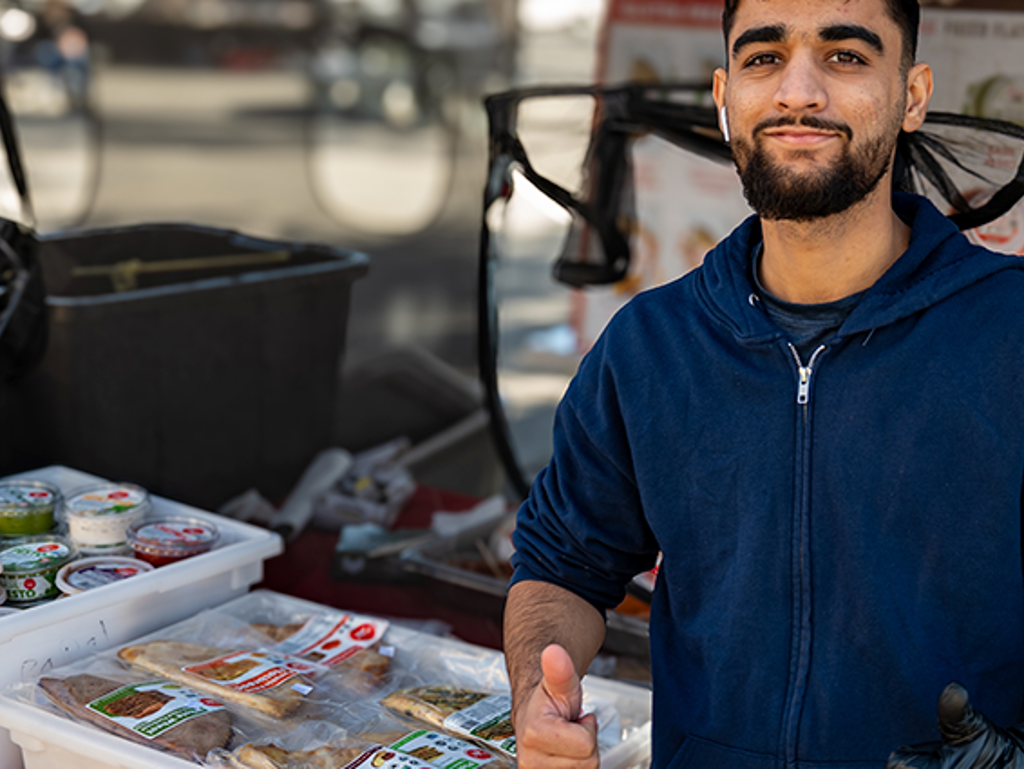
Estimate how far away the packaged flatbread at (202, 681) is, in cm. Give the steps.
Opposite edges: (126, 646), (299, 705)
Physical span ≈ 22.8 cm
Apparent span = sqrt((299 - 126)^2 + (705 - 646)^2) = 183 px
Focal length ≈ 1350 px
Distance from the camera = focal length * physical span / apparent span = 1350 * 22.8 / 183 = 168.2 cm
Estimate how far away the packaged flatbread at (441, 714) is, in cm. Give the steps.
Opposite edges: (383, 699), (516, 752)
Physical span ≈ 17.1 cm
Apparent span = sqrt((516 - 383)^2 + (752 - 699)^2) = 143 px
Distance from the camera = focal length * physical span / apparent span = 1350 * 17.1 / 143 = 161.4 cm
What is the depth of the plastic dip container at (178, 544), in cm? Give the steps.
Opposite edges: (133, 552), (216, 527)
Physical span ≈ 12.5 cm
Apparent span = sqrt((216 - 133)^2 + (552 - 527)^2) = 87 px
Distance from the camera = focal length * physical span / apparent span = 1350 * 12.5 / 87 = 194.0 cm
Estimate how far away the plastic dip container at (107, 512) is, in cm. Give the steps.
Opposite edges: (65, 508), (150, 508)
Physical span ≈ 12.3 cm
Apparent span = 150 - 65 = 85 px
Distance from the camera = focal length * physical span / apparent span = 1350 * 12.3 / 85 = 195.4 cm
